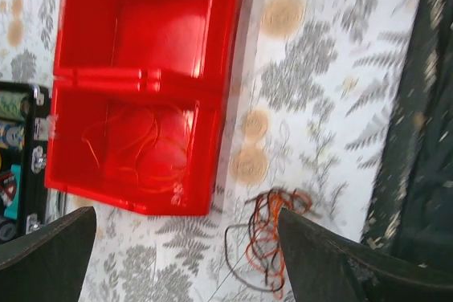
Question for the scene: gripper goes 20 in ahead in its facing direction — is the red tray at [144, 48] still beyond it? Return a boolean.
False
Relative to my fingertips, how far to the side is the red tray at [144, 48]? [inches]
2.1 in left
